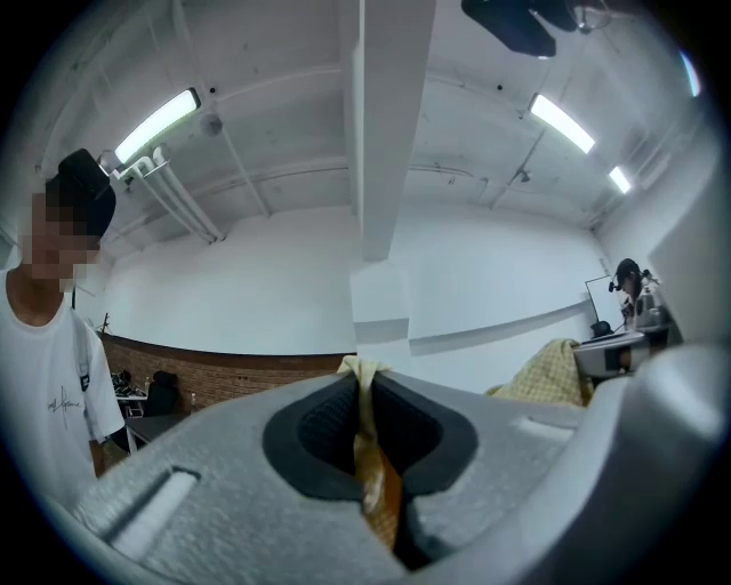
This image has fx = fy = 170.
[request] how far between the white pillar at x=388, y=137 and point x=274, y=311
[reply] 5.0ft.
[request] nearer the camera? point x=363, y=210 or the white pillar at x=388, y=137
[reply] The white pillar at x=388, y=137.
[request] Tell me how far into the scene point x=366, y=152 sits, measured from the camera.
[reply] 2.1ft.
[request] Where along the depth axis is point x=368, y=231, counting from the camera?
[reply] 3.7ft.
